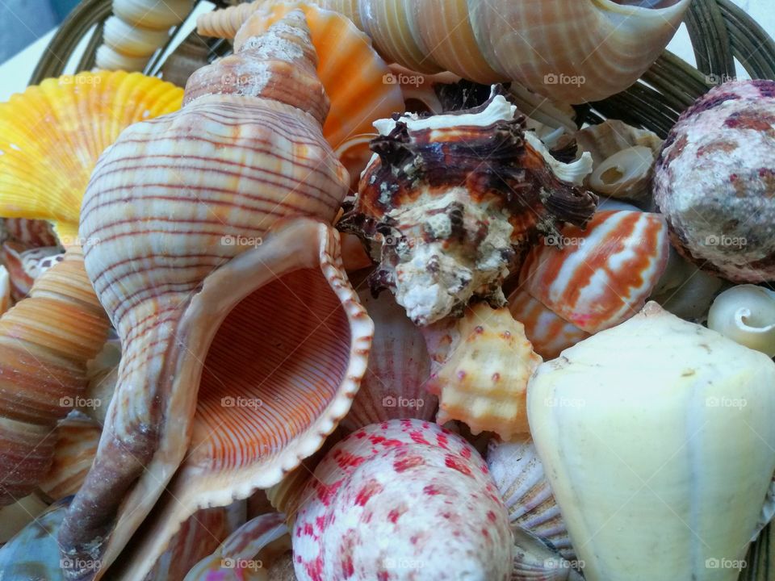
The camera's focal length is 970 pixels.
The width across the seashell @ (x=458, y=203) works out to 2 in.
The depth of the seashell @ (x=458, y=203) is 8 in.
